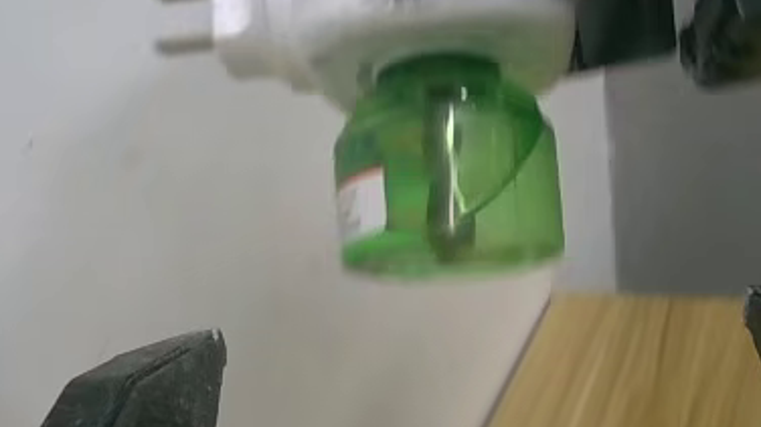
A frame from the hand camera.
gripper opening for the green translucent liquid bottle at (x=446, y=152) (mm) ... 39
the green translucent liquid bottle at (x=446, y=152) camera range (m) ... 0.13
